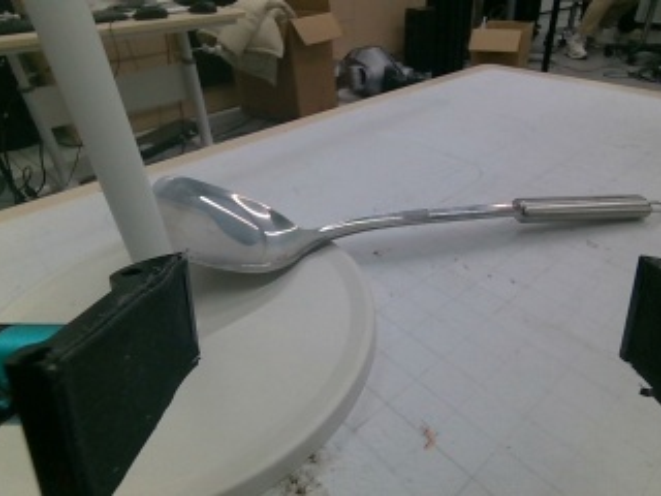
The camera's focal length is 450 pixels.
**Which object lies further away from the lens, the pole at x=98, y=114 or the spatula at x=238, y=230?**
The spatula, by depth.

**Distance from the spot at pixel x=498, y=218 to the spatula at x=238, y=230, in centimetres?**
Roughly 17.8cm in a straight line.

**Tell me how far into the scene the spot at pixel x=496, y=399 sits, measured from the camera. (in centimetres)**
Roughly 20.2cm.

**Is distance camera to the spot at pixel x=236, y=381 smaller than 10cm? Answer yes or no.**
No

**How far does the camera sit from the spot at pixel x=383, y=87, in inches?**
Close to 103.3in.

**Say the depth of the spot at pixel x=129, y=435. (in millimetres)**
That's 68mm.

